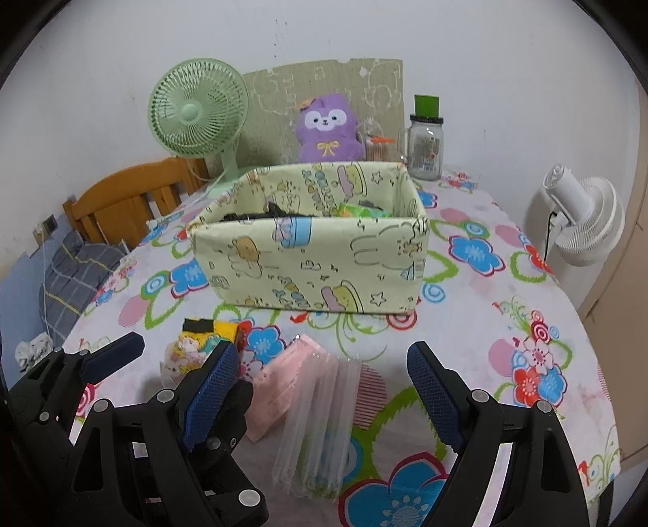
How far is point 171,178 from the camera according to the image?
2.038 ft

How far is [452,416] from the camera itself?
0.066 m

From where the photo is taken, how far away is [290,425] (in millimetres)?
154

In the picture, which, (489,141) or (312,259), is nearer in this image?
(312,259)

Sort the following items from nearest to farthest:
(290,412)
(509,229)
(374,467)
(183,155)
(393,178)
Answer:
(374,467) < (290,412) < (393,178) < (509,229) < (183,155)

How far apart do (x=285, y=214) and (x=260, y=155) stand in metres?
0.472

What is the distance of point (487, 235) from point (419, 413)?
0.912ft

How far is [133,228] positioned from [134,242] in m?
0.073

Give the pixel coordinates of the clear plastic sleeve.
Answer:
(319, 421)

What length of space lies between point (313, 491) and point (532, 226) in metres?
0.915

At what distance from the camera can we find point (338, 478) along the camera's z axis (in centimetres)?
12.2

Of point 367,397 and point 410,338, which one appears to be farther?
point 410,338

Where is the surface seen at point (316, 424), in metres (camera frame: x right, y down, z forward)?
(-0.004, 0.103, 0.154)

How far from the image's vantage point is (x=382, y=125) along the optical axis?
0.519m

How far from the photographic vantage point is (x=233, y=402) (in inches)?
3.94

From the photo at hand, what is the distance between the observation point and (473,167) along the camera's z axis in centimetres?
53.9

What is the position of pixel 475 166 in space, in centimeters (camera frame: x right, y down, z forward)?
(41.6, -30.1, 53.7)

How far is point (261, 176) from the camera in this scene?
11.62 inches
